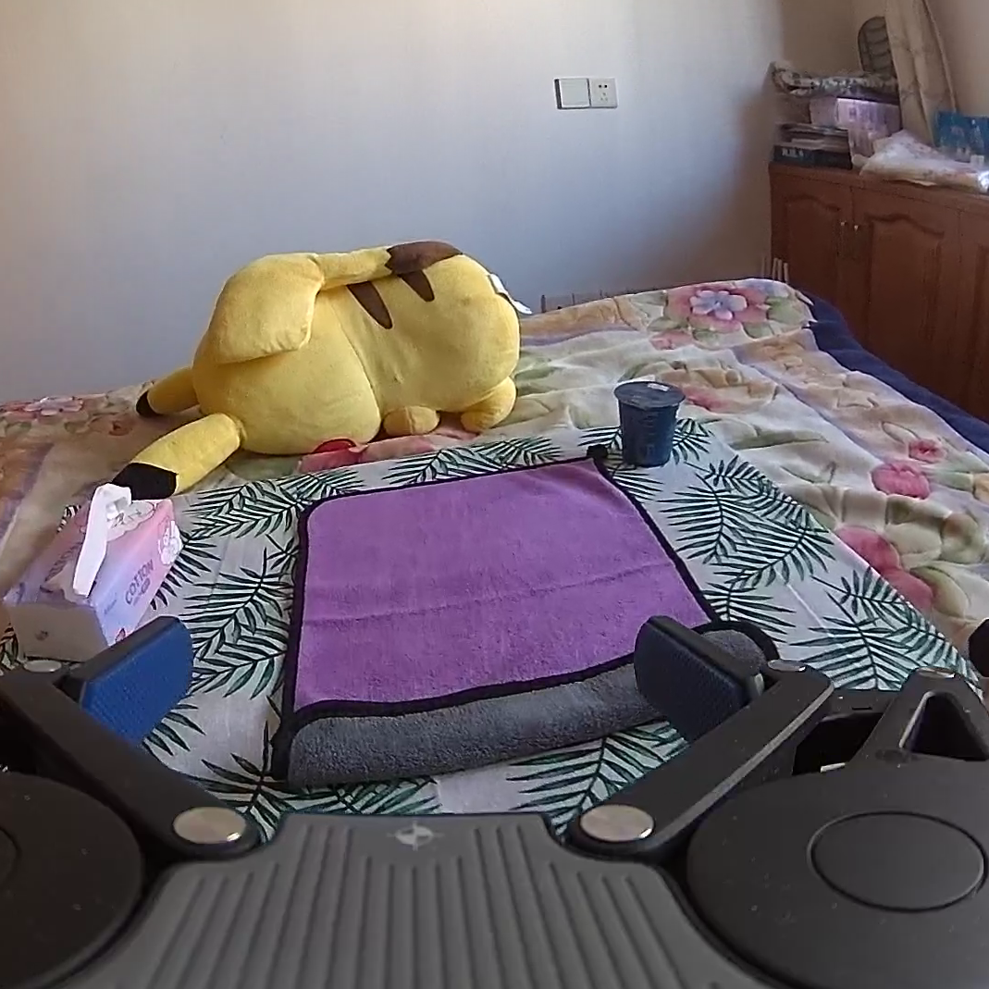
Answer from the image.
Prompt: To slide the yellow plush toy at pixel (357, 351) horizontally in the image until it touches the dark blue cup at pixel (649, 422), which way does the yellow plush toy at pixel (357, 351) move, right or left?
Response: Right

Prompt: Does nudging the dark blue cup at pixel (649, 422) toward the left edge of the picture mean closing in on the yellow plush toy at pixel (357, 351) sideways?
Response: Yes

